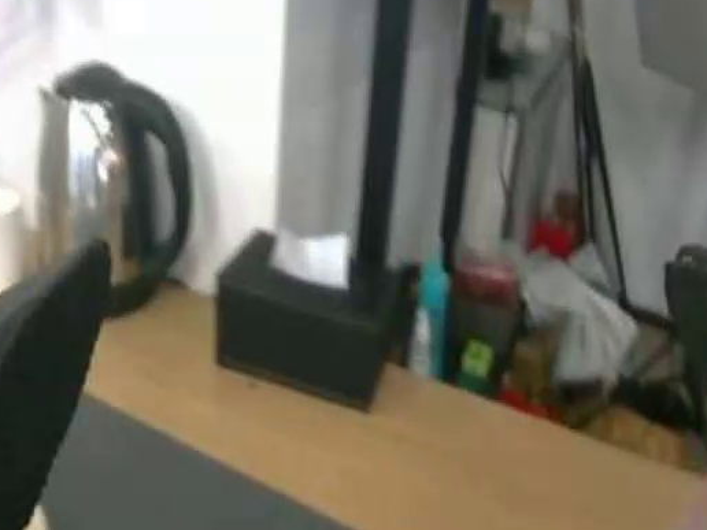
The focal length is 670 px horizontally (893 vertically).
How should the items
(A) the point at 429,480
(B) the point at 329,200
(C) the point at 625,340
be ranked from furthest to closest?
(C) the point at 625,340 → (B) the point at 329,200 → (A) the point at 429,480

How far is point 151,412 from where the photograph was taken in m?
0.731

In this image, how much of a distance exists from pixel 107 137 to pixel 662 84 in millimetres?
2504

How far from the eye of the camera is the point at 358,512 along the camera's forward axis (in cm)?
65.6

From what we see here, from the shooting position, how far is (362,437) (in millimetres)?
746

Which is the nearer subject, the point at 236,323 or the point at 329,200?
the point at 236,323

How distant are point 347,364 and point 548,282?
4.806ft

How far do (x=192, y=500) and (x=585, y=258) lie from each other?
1921mm

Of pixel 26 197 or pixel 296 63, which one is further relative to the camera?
pixel 26 197

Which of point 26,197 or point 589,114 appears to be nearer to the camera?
point 26,197

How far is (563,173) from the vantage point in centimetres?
291.0

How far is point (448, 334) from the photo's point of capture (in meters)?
1.305

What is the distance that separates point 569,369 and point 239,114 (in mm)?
1439

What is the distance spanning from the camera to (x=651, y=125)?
2.786m

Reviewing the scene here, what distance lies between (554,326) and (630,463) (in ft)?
4.324

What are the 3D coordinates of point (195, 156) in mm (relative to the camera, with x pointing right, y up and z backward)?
(-218, 110, -903)

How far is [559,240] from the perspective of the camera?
263.3cm

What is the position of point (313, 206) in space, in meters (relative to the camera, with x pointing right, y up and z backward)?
(-0.059, 0.062, -0.958)

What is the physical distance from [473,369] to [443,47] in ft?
1.502

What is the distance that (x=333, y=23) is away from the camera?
90.0 cm

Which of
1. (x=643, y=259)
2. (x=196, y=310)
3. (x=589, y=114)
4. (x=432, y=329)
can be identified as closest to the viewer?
(x=196, y=310)

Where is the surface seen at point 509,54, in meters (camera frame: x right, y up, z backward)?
(0.457, 0.465, -1.975)

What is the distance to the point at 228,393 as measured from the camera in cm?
77.8
